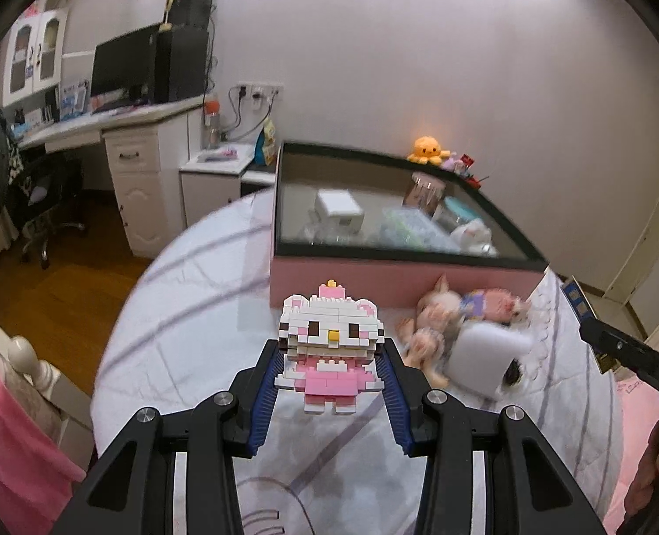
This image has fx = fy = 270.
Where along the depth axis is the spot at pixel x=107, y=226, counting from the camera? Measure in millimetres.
Close to 1268 mm.
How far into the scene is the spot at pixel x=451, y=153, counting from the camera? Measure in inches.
The camera is 45.0 in from the spot at pixel x=451, y=153.
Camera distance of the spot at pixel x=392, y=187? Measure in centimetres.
Close to 38.5 cm.
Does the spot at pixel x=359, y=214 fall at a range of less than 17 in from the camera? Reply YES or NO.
YES
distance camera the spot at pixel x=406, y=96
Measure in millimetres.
Roughly 1108 mm from the viewpoint.
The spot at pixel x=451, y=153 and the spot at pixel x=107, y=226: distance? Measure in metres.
My estimate is 2.028 m.
